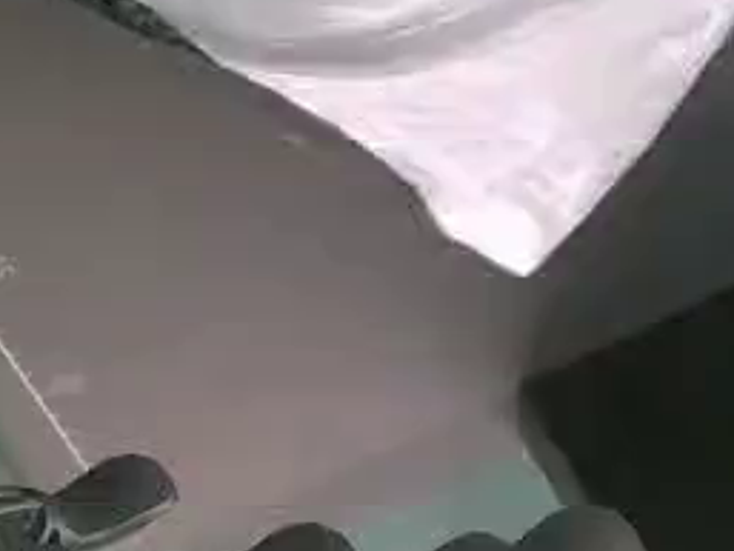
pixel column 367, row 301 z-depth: 13.4 in
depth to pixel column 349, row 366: 14.3 in
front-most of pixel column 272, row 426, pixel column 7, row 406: pixel column 7, row 406
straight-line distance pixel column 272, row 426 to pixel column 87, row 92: 6.1 in
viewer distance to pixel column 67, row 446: 13.1 in
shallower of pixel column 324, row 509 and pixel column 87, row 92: pixel column 87, row 92
